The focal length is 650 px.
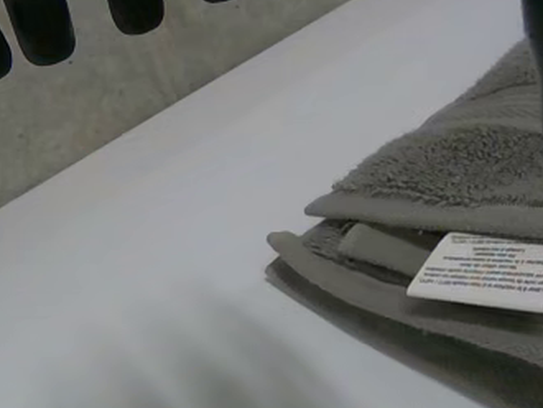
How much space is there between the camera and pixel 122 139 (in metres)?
0.643

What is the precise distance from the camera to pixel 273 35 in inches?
28.53

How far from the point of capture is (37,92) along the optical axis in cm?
60.9

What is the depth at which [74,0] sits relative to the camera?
2.000 ft

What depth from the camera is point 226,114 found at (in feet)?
1.880

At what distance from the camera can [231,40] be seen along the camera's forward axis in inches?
27.62

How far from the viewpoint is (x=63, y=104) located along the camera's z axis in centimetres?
62.3

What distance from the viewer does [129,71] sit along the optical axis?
2.136ft

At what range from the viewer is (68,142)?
63.3cm
